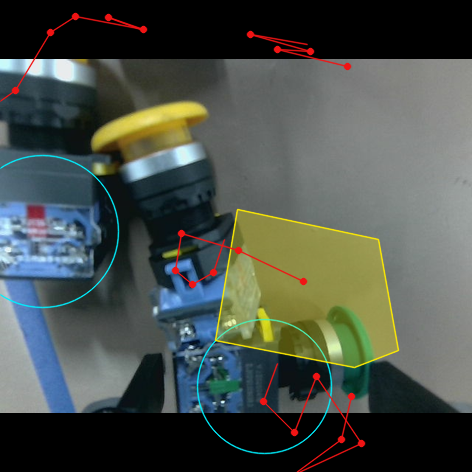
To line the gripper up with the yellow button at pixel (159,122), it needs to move 35 mm to the left.
